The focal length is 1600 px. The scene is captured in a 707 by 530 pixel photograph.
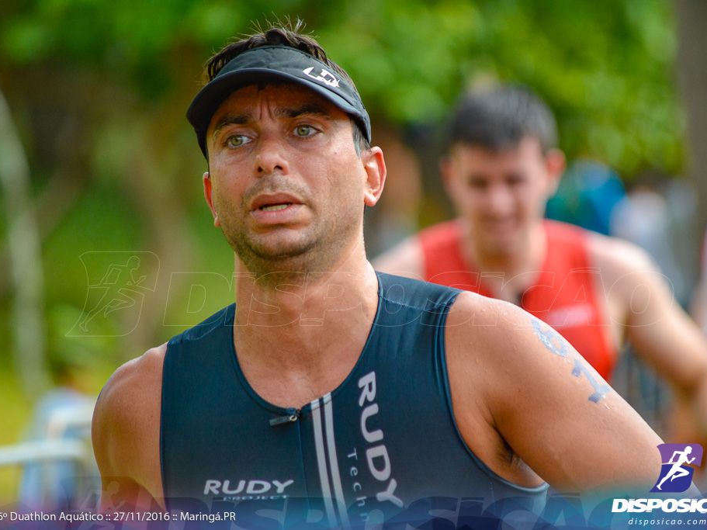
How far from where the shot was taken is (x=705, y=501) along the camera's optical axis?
177 inches

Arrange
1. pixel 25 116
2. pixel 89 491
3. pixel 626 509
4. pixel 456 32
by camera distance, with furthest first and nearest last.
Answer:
pixel 25 116, pixel 456 32, pixel 89 491, pixel 626 509

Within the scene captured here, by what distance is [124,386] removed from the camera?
4.82 metres

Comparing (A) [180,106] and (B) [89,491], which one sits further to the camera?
(A) [180,106]

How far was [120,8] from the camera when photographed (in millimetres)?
15226

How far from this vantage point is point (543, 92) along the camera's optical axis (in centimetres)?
2406

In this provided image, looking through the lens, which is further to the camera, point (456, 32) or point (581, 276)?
point (456, 32)

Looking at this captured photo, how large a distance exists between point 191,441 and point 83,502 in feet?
2.53

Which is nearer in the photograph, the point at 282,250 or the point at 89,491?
the point at 282,250

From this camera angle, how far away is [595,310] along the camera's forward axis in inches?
318

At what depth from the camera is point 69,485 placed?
797 cm

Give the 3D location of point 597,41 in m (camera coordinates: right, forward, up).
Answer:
(3.60, 23.57, 3.31)

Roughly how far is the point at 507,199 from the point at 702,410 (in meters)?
1.56

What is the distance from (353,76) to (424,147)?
7.86 meters

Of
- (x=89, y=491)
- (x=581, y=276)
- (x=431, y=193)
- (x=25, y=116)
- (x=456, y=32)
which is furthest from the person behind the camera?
(x=25, y=116)

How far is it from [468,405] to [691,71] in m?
10.9

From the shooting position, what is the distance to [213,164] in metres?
4.57

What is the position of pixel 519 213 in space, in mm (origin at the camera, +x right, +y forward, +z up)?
(882, 8463, 276)

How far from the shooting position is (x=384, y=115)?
17467 mm

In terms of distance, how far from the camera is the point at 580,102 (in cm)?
2393

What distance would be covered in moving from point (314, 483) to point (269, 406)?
27 cm

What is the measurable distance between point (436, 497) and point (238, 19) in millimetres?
10912

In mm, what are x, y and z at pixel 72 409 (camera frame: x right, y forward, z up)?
(-1996, 11349, -1026)
